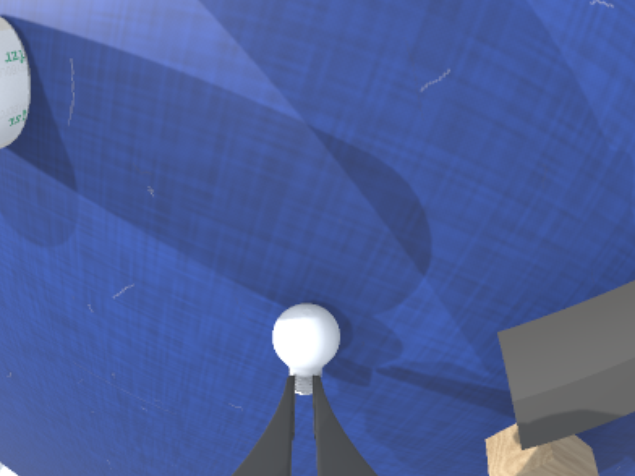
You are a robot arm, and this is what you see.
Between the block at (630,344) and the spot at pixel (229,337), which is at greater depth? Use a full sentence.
Between the spot at pixel (229,337) and the block at (630,344), the one that lies farther from the camera is the spot at pixel (229,337).
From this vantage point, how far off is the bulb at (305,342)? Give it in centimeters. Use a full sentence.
The bulb at (305,342) lies at roughly 13.5 centimeters from the camera.
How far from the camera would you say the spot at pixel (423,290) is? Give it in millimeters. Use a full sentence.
The spot at pixel (423,290) is at a depth of 145 millimeters.
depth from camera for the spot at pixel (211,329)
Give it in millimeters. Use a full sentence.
From where the picture was taken, the spot at pixel (211,329) is about 176 millimeters away.
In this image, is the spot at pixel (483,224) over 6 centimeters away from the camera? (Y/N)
Y
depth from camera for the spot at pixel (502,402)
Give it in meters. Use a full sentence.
The spot at pixel (502,402) has a depth from the camera of 0.171 meters.
